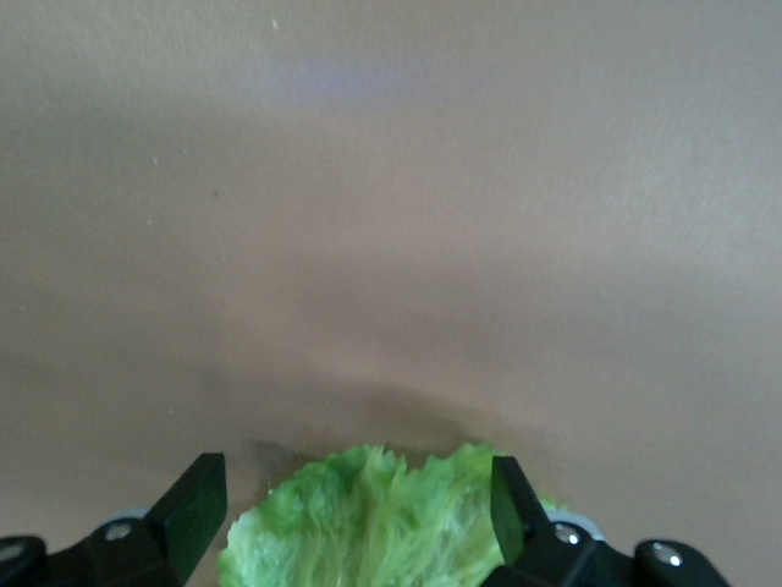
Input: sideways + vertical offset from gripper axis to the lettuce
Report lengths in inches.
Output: left 0.1 in / down 0.7 in
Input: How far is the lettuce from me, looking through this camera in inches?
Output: approx. 6.5 in
